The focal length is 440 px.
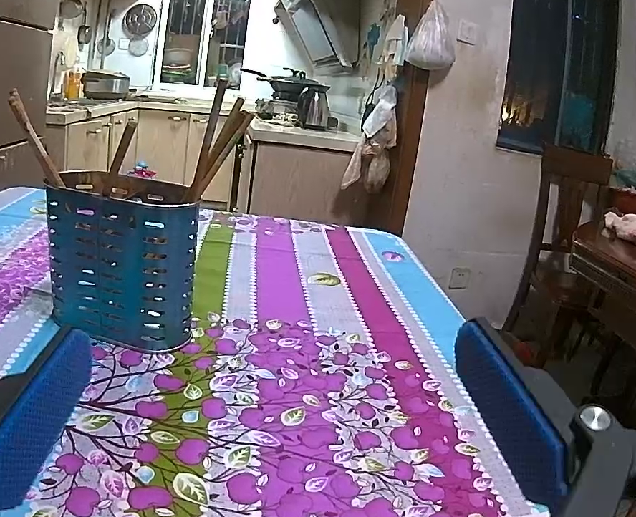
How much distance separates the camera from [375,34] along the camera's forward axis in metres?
1.99

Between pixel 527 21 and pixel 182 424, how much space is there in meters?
1.99

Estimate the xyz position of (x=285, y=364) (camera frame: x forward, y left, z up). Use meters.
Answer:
(0.405, 0.029, -0.100)

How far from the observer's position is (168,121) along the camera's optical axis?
2963 mm

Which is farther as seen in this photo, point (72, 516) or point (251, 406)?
point (251, 406)

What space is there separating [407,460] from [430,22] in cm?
149.9

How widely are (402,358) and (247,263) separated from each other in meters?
0.26

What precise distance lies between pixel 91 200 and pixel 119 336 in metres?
0.13

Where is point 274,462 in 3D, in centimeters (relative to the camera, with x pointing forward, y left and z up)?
(28.8, 2.8, -14.6)

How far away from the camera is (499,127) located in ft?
5.38

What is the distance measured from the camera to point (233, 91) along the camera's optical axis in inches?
135.43

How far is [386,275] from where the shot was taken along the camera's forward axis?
0.65 meters

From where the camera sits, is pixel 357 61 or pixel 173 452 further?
pixel 357 61

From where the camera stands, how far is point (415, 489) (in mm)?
280

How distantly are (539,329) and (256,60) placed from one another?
2966mm

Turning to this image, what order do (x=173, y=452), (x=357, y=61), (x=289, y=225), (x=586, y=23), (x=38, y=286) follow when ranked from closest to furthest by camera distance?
(x=173, y=452), (x=38, y=286), (x=289, y=225), (x=586, y=23), (x=357, y=61)

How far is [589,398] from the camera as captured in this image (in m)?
1.50

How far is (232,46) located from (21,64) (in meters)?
2.70

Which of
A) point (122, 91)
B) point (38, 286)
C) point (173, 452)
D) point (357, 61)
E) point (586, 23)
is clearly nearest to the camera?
point (173, 452)

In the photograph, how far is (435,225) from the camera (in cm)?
171.9

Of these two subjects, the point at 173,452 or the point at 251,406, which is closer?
the point at 173,452

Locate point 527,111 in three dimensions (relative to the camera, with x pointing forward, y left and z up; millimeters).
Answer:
(1715, -945, 619)

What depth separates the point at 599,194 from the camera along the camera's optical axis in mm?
1772
